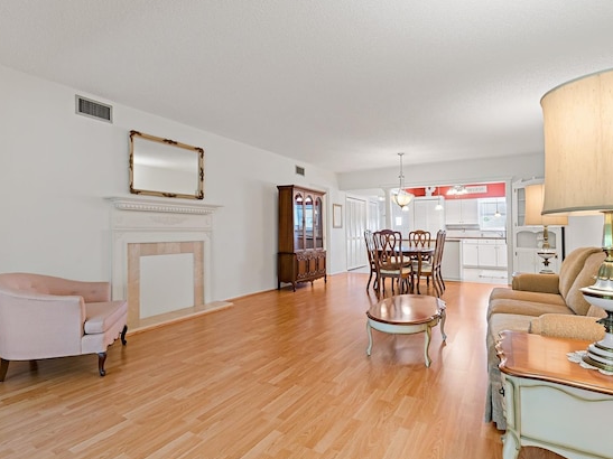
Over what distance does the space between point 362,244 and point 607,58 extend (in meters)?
7.38

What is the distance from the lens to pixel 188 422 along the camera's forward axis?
1.93 metres

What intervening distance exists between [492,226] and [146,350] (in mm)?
9373

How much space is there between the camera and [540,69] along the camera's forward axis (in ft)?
9.92

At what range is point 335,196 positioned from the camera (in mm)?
8431

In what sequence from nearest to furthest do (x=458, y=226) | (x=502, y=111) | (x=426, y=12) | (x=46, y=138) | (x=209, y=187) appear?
(x=426, y=12) → (x=46, y=138) → (x=502, y=111) → (x=209, y=187) → (x=458, y=226)

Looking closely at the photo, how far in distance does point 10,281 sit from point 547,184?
3.60 m

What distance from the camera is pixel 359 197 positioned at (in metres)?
9.62

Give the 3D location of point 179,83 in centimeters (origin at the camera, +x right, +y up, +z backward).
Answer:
(-126, 146, -335)

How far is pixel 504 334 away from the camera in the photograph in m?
1.52

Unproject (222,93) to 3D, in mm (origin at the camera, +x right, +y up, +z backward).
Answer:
(-900, 1464, -3589)

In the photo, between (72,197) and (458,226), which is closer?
(72,197)

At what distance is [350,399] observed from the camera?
2.14 metres

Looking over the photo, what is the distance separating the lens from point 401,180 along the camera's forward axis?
7.24 metres

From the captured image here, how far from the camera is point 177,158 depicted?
4594 millimetres

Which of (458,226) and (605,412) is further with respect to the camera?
(458,226)

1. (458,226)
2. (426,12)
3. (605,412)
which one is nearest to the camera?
(605,412)

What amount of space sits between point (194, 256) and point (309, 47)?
324 centimetres

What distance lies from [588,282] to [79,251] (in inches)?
180

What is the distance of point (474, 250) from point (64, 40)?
9.31 meters

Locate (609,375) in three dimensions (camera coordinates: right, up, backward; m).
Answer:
(1.00, -0.48, -1.07)

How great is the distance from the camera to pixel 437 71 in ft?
9.98

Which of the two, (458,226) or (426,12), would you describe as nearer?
(426,12)
